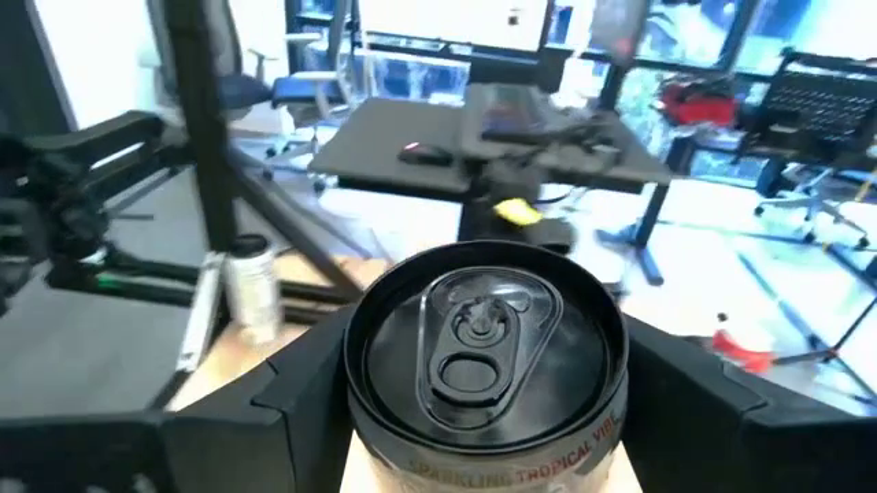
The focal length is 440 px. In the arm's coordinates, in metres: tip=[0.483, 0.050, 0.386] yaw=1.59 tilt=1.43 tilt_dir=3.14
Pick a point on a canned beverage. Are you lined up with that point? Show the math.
Canned beverage: at (483, 359)
Spot straight below the gripper: (489, 321)
Gap right in the picture ~ -0.004 m
Gap up in the picture ~ -0.022 m
Picture right, in the arm's axes = (cos(yaw), sin(yaw)) = (cos(1.59), sin(1.59)) = (-0.019, 1.000)
Picture up, in the arm's axes = (-sin(yaw), cos(yaw)) = (-1.000, -0.019)
Move = gap right * picture right + gap up * picture up = -0.004 * (-0.019, 1.000) + (-0.022) * (-1.000, -0.019) = (0.022, -0.004) m
Target = tip + move = (0.483, 0.050) + (0.022, -0.004) = (0.505, 0.046) m
Length of the move = sqrt(0.022**2 + (-0.004)**2) = 0.022 m
Lined up (within 0.02 m)? 0.022 >= 0.02, so no
